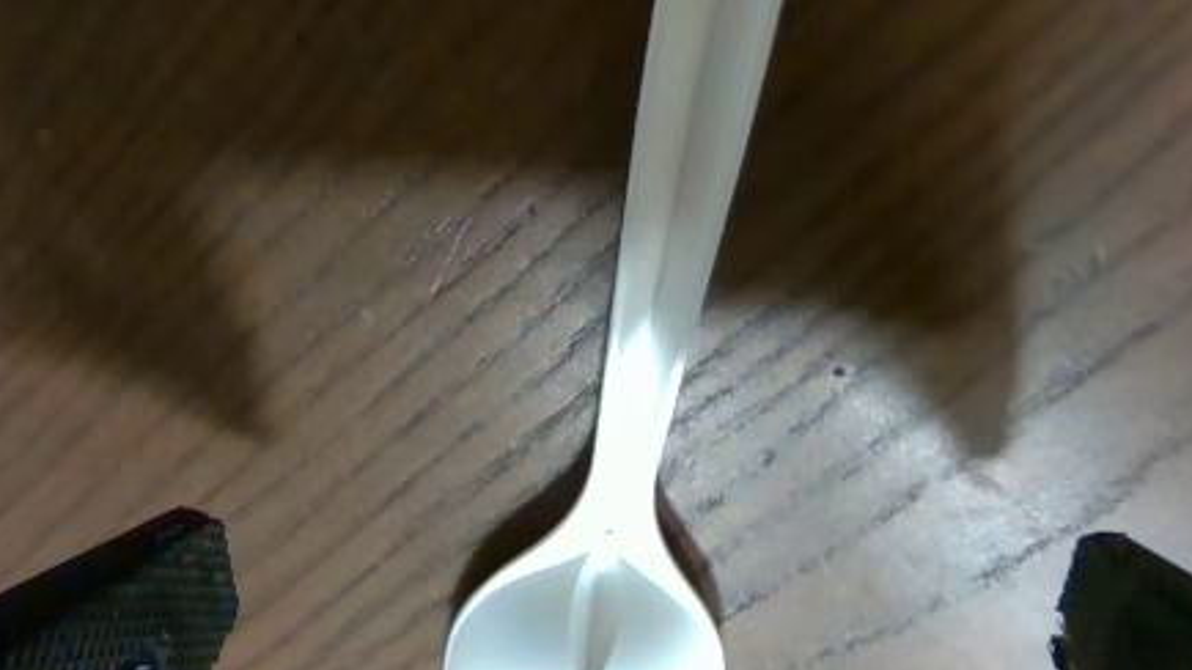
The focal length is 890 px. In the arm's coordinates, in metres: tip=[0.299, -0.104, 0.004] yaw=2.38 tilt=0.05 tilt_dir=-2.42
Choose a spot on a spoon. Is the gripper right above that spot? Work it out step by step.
Spoon: at (583, 646)
Where the gripper would land: (638, 504)
Gap right in the image ≈ -0.008 m
Gap up in the image ≈ -0.024 m
Image right, in the arm's axes = (cos(yaw), sin(yaw)) = (cos(2.38), sin(2.38)) = (-0.724, 0.690)
Image up, in the arm's axes = (-sin(yaw), cos(yaw)) = (-0.690, -0.724)
Move = gap right * image right + gap up * image up = -0.008 * (-0.724, 0.690) + (-0.024) * (-0.690, -0.724) = (0.022, 0.012) m
New position = tip + move = (0.299, -0.104) + (0.022, 0.012) = (0.321, -0.092) m
Length of the move = sqrt(0.022^2 + 0.012^2) = 0.025 m
Lined up (within 0.02 m)? 0.025 >= 0.02, so no
